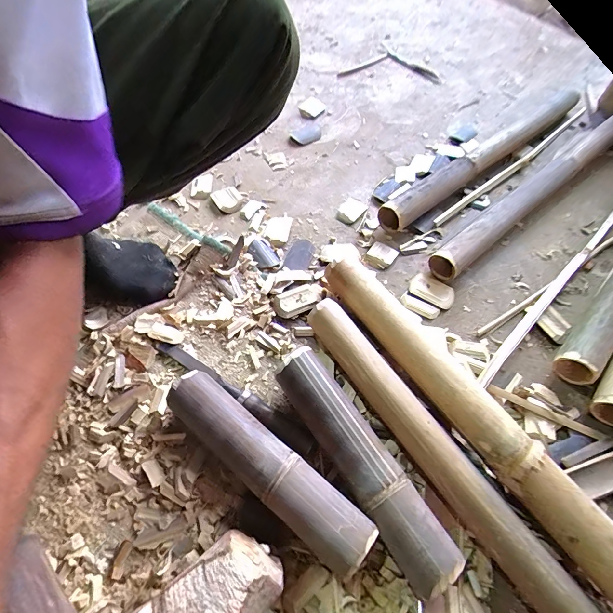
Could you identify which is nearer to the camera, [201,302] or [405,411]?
[405,411]

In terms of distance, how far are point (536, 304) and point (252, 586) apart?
20.38 inches

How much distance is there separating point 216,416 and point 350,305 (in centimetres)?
22.2

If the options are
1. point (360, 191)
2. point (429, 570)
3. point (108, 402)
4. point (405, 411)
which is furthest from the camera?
point (360, 191)

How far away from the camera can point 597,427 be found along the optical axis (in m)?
0.44

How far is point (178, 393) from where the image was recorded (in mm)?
400

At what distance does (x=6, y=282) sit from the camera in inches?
8.17

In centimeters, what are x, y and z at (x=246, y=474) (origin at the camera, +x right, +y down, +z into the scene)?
(-6.1, 17.2, 35.8)

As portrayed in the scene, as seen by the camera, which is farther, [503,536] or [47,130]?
[503,536]

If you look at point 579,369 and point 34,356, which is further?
point 579,369

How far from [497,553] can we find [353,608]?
0.15m

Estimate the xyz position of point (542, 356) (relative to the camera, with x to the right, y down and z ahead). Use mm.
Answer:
(335, 71, 498)

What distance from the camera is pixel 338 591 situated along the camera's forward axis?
34.9 cm

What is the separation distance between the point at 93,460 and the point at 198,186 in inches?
18.48

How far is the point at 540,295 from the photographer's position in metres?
0.54

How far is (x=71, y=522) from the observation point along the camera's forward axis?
1.241 feet

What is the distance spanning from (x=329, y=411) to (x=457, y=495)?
0.507 ft

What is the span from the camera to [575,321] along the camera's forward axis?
20.78 inches

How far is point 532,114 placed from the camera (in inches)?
31.48

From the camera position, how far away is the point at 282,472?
35.2 cm

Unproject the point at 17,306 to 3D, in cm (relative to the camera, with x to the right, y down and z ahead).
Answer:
(-16.9, 0.0, 20.5)

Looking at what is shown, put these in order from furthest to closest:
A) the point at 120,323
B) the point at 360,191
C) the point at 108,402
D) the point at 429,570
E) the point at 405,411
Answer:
the point at 360,191 > the point at 120,323 > the point at 108,402 > the point at 405,411 > the point at 429,570

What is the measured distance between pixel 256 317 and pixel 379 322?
176 millimetres
